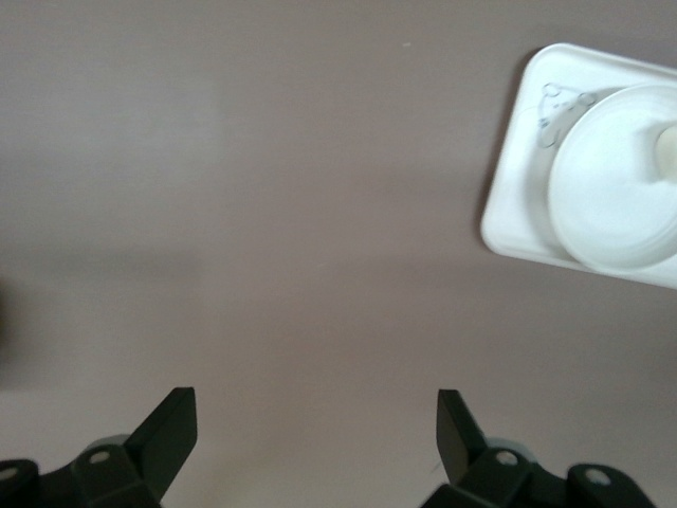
- Could you tell me how far apart the spot at pixel x=623, y=220 and the plate @ x=603, y=191 really are?
- The real-world distance between the spot at pixel x=623, y=220 and the plate @ x=603, y=191 is approximately 1.7 inches.
- How far away does the plate @ x=603, y=191 sit from the point where this was shot?
- The plate @ x=603, y=191 has a depth from the camera of 18.0 inches.
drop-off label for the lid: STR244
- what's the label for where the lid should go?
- the lid should go to STR244.
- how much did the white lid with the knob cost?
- i can't tell what the lid cost from a photo.
- Compute the depth of the spot at pixel x=302, y=217 in camera coordinates.
- The estimated depth of the spot at pixel x=302, y=217 from the camera is 17.8 inches.
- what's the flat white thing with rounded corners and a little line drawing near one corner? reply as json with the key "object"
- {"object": "tray"}
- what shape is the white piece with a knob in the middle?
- it's round, like a circle.
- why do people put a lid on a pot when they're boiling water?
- it traps the heat so the water boils faster.
